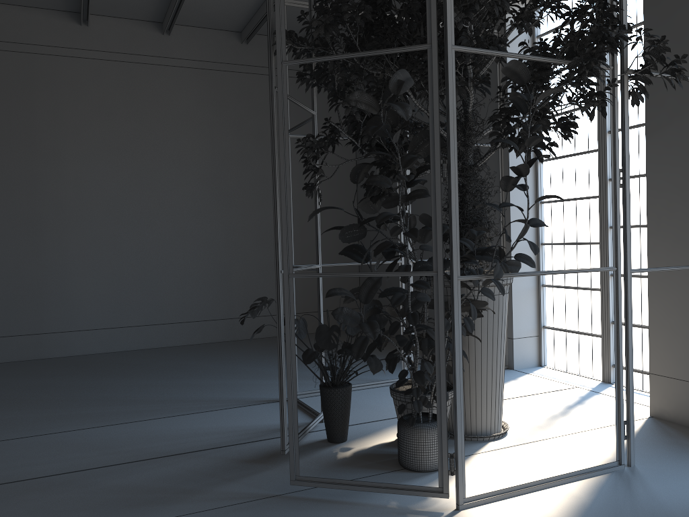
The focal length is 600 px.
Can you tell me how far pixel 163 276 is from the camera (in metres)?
7.99

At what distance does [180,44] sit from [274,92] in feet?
17.0

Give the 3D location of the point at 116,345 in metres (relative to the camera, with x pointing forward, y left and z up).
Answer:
(7.75, 2.96, -1.13)

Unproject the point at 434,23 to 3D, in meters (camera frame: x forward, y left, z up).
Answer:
(2.86, -0.43, 1.13)

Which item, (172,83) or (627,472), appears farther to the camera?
(172,83)

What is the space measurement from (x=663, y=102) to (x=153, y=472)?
414 centimetres

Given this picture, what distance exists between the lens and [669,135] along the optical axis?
4.12 metres

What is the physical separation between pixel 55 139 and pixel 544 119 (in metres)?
6.26

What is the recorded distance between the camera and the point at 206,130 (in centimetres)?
820

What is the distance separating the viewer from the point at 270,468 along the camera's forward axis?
11.6ft

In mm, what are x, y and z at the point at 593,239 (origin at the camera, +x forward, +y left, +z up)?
(5482, -2284, 170)

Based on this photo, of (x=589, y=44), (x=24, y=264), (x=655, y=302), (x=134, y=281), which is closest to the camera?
(x=589, y=44)

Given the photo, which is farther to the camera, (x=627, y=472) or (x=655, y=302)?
(x=655, y=302)

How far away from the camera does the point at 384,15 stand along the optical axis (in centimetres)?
381

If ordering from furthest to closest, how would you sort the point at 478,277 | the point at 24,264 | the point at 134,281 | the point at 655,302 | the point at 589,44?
the point at 134,281
the point at 24,264
the point at 655,302
the point at 589,44
the point at 478,277

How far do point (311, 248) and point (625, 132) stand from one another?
5904 millimetres

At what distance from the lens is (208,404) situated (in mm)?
5035

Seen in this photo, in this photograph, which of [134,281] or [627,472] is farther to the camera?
[134,281]

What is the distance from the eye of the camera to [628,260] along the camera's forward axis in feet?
11.1

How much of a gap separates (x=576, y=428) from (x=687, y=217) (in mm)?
1620

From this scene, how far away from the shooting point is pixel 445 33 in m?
2.87

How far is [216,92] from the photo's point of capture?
8248 millimetres

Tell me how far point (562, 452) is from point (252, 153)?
20.1ft
